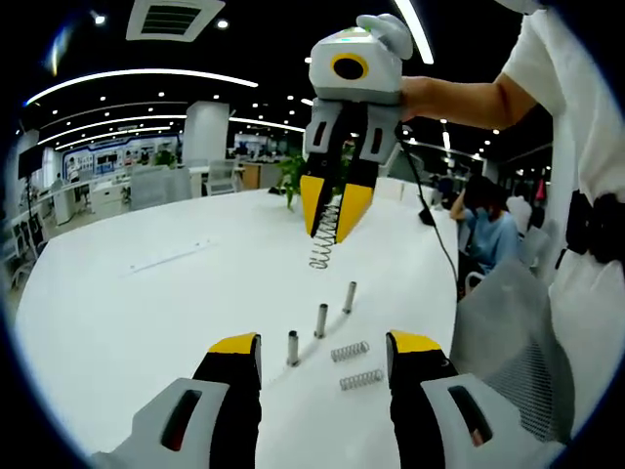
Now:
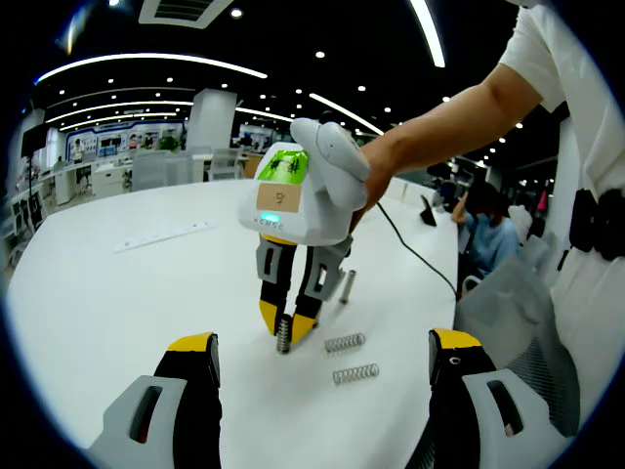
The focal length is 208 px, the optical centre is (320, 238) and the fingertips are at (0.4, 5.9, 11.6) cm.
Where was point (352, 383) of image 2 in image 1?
[358, 389]
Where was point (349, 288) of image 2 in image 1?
[351, 299]
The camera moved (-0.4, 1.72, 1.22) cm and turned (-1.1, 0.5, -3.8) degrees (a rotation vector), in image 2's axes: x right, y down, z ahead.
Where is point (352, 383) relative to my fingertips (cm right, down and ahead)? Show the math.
In image 1: (358, 389)
Lens distortion: too large to triangulate
Estimated depth ≈ 19.0 cm
Right of the camera ≈ 3.6 cm
Down from the camera ≈ 16.4 cm
Offset = (right, down, depth) - fingertips = (3.6, 16.4, 19.0) - (0.4, 5.9, 11.6) = (3.2, 10.5, 7.4) cm
Would closing now pinch that exact spot? no
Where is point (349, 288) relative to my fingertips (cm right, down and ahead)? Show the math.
In image 1: (351, 299)
Lens distortion: small
Without the rotation = (351, 299) rotated by (1.1, -0.5, 3.8) degrees = (345, 296)
Disparity in y = 296 - 288 = 8 px, too small to triangulate
Estimated depth ≈ 31.5 cm
Right of the camera ≈ 4.4 cm
Down from the camera ≈ 7.8 cm
Offset = (right, down, depth) - fingertips = (4.4, 7.8, 31.5) - (0.4, 5.9, 11.6) = (4.0, 1.9, 19.9) cm
Would closing now pinch that exact spot? no
